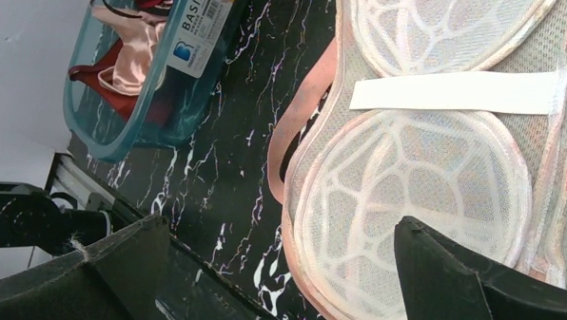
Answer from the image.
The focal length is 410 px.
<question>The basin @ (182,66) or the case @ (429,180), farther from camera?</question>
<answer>the basin</answer>
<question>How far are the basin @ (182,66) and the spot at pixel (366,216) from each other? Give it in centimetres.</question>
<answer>24 cm</answer>
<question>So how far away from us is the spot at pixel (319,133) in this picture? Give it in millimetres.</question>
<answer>317 mm</answer>
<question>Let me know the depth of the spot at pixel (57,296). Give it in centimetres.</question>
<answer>8 cm</answer>
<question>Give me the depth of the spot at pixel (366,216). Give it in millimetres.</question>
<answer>280 mm</answer>
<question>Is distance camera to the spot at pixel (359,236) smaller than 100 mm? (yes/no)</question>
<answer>no</answer>
